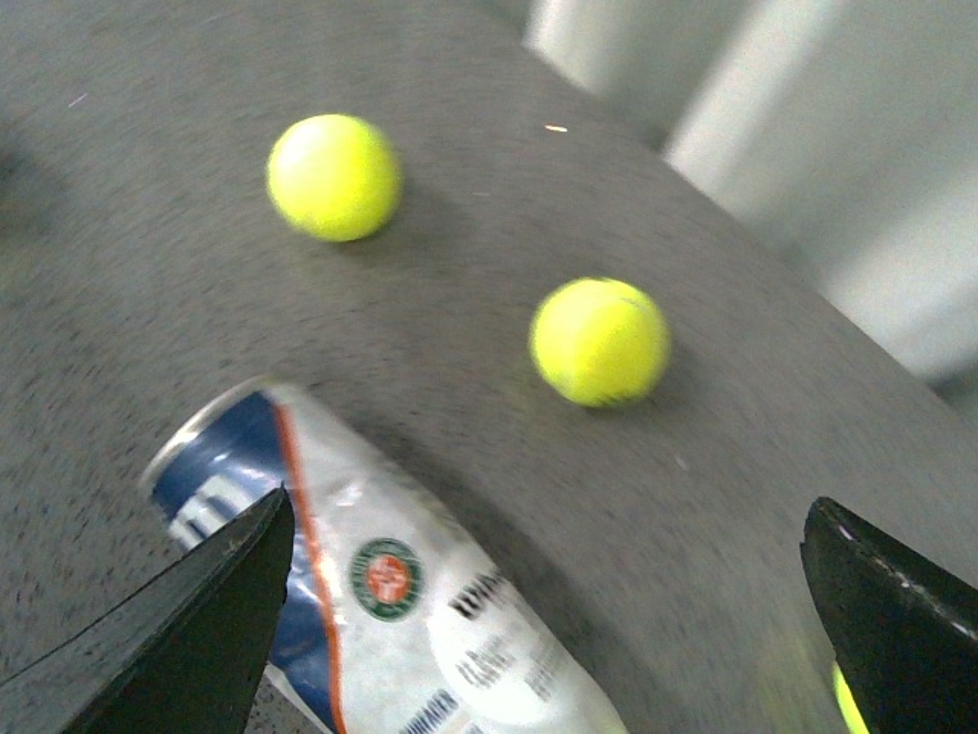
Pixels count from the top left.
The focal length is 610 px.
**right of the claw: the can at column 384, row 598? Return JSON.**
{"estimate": false}

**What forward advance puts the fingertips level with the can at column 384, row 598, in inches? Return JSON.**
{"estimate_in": 2.6}

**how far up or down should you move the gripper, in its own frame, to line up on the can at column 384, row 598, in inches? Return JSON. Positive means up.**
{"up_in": -4.0}

